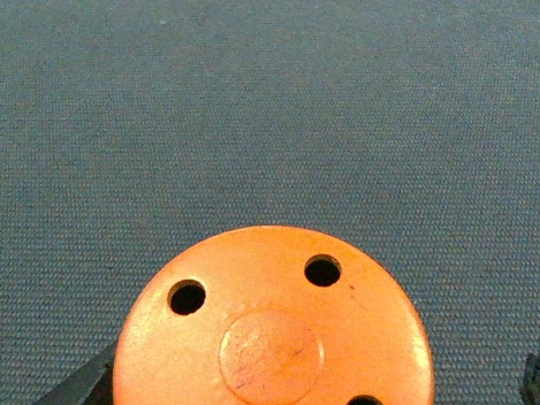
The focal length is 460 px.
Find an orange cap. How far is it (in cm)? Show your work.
Position in the image: (273, 371)
Opposite edges: (114, 366), (432, 366)
Size in the image = 432 − 114 = 318 px
Real size ≈ 4.9 cm
Depth = focal length × real size ÷ size in the image = 460 × 4.9 ÷ 318 = 7.1 cm
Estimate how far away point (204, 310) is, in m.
0.074
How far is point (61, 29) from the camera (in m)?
0.253
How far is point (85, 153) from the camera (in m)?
0.196
